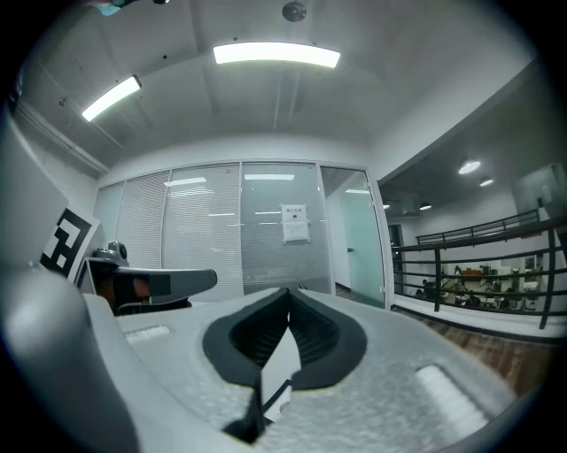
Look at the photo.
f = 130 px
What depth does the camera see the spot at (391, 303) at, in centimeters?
That's 160.2 cm.

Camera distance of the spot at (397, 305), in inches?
Its depth is about 60.2 in.

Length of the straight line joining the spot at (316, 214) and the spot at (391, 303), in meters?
Approximately 1.881 m.

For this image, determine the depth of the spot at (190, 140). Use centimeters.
Roughly 171.7 cm from the viewpoint.

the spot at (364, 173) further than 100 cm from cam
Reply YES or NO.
YES.

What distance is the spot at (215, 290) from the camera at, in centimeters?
It's about 139.2 cm away.

